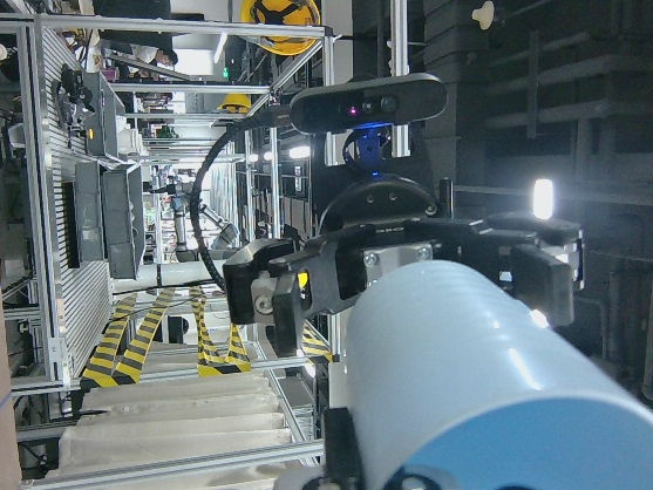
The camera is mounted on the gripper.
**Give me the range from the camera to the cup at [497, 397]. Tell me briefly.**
The cup at [497, 397] is at a depth of 10.9 centimetres.

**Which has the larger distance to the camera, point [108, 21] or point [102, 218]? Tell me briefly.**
When point [108, 21] and point [102, 218] are compared by camera distance, the farther is point [102, 218].

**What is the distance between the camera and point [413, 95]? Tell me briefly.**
Point [413, 95] is at a depth of 31.2 centimetres.

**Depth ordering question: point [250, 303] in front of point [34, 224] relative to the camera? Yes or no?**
yes

